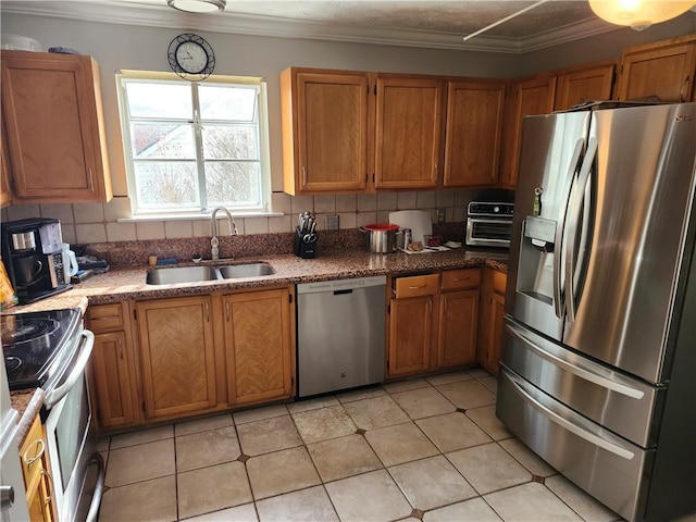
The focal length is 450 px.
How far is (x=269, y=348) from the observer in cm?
278

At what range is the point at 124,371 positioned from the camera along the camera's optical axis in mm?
2512

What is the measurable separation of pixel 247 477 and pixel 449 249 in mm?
2111

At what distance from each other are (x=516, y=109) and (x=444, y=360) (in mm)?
1883

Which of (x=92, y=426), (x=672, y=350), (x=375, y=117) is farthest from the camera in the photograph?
(x=375, y=117)

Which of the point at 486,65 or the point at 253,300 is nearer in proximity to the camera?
the point at 253,300

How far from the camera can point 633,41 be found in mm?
2787

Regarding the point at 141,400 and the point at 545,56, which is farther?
the point at 545,56

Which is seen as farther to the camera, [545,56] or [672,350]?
[545,56]

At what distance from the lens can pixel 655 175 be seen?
173 cm

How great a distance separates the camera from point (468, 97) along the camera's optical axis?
126 inches

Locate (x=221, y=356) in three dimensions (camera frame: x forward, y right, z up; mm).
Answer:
(2693, -752, -565)

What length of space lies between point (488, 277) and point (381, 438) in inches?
52.5

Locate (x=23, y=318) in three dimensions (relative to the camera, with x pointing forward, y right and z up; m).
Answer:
(1.99, -1.42, -0.25)

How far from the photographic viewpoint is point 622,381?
75.0 inches

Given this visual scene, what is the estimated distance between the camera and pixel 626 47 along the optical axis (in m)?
2.66

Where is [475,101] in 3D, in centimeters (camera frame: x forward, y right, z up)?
(323, 91, 114)

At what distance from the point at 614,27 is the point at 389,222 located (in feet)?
6.31

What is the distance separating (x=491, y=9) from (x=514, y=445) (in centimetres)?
252

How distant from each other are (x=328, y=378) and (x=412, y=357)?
624 millimetres

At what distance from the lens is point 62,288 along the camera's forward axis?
7.90ft

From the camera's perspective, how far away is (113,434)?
2.61m

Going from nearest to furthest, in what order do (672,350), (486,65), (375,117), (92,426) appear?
(672,350) → (92,426) → (375,117) → (486,65)
